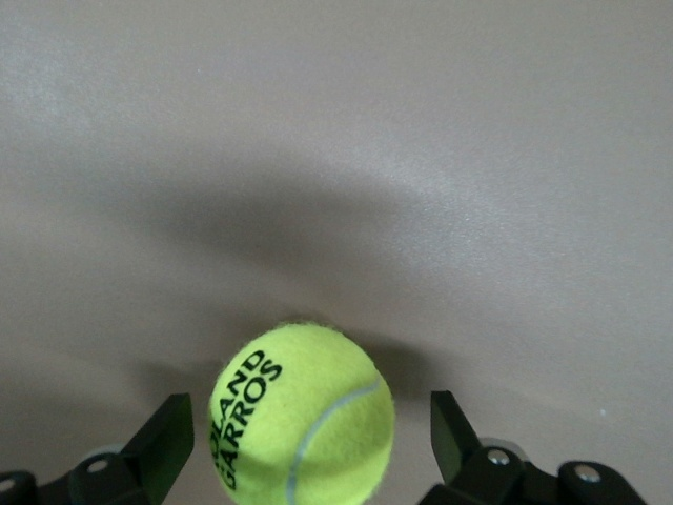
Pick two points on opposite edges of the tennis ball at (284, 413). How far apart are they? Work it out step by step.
True size ≈ 6.2 cm
Edge pixels: (209, 413), (393, 413)
Size in the image = 393 − 209 = 184 px
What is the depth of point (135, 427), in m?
0.18
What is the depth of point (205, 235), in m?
0.18
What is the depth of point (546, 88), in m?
0.17
